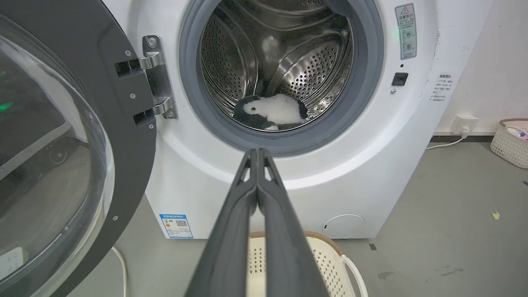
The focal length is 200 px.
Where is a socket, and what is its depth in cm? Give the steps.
Location: (464, 120)
Endpoints: (454, 120), (473, 129)
Size in pixels = sqrt((473 - 454)^2 + (129 - 120)^2) = 21 px
Actual size ≈ 10.5 cm
Depth = focal length * actual size / size in pixels = 200 * 10.5 / 21 = 100.0 cm
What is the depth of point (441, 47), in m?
0.298
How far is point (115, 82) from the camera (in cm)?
26.4
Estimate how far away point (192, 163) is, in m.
0.428
